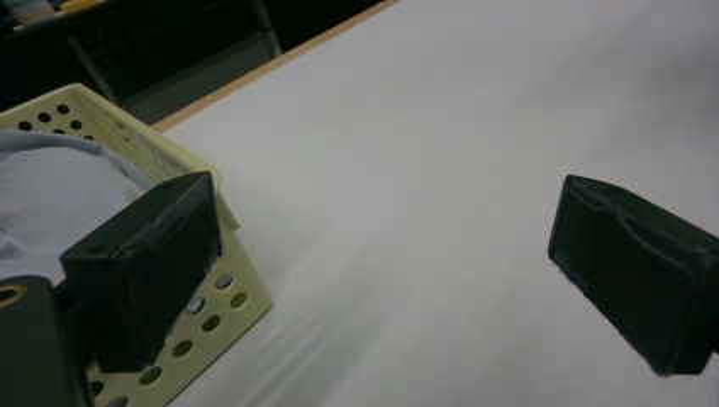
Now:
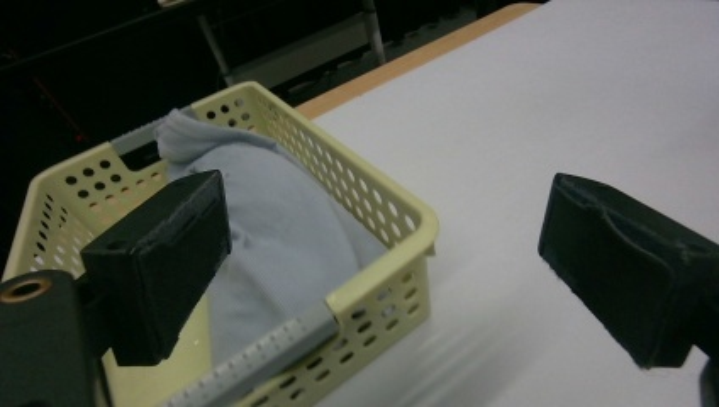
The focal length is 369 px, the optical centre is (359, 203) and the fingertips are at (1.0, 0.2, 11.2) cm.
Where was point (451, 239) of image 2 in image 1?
[306, 219]
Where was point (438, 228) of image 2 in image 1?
[220, 186]
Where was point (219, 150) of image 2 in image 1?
[13, 156]
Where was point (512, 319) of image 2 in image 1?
[362, 292]
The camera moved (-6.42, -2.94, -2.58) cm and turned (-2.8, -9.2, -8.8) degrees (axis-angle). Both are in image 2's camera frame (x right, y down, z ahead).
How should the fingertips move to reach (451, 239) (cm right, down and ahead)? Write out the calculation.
Match in image 1: (306, 219)
Lens distortion: small
With the camera's turn undone = (306, 219) rotated by (2.8, 9.2, 8.8) degrees = (365, 197)
Shift in x = 365 − 451 = -86 px
Pixels from centre = 365 − 359 = 6 px
Depth = (focal length × move right − pixels from centre × move ahead) / shift = (369 × (-6.42) − 6 × (-2.58)) / (-86) = (-2368.98 − (-15.48)) / (-86) = -2353.5 / (-86) = 27.4 cm
Right of the camera = (x − centre x) × depth / focal length = (451 − 359) × 27.4 / 369 = 6.8 cm
Down from the camera = (y − centre y) × depth / focal length = (239 − 203) × 27.4 / 369 = 2.7 cm
Offset = (right, down, depth) − fingertips = (6.8, 2.7, 27.4) − (1.0, 0.2, 11.2) = (5.8, 2.5, 16.2) cm
If I closed now, would that point be between the fingertips? no
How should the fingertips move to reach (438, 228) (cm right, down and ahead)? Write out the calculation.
Match in image 1: (220, 186)
Lens distortion: small
With the camera's turn undone = (220, 186) rotated by (2.8, 9.2, 8.8) degrees = (289, 153)
Shift in x = 289 − 438 = -149 px
Pixels from centre = 289 − 359 = -70 px
Depth = (focal length × move right − pixels from centre × move ahead) / shift = (369 × (-6.42) − (-70) × (-2.58)) / (-149) = (-2368.98 − 180.6) / (-149) = -2549.58 / (-149) = 17.1 cm
Right of the camera = (x − centre x) × depth / focal length = (438 − 359) × 17.1 / 369 = 3.7 cm
Down from the camera = (y − centre y) × depth / focal length = (228 − 203) × 17.1 / 369 = 1.2 cm
Offset = (right, down, depth) − fingertips = (3.7, 1.2, 17.1) − (1.0, 0.2, 11.2) = (2.7, 1.0, 5.9) cm
If I closed now, would that point be between the fingertips? no
